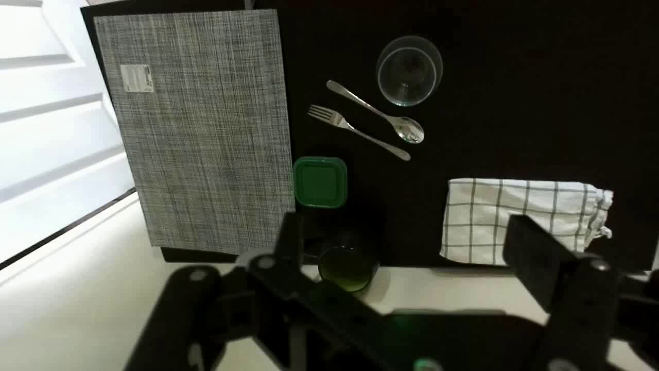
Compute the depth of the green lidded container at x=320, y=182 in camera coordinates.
About 62.7 centimetres.
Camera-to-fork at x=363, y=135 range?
About 61.2 centimetres.
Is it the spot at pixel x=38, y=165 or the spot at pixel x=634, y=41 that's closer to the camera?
The spot at pixel x=634, y=41.
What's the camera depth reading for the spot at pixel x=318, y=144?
About 63.9 centimetres.
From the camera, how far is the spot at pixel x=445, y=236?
About 63.3 centimetres.
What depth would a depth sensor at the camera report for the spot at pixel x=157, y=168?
About 72.3 centimetres.
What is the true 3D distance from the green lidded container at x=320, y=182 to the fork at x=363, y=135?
About 10.5 centimetres.
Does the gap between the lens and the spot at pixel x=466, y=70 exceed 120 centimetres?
No.
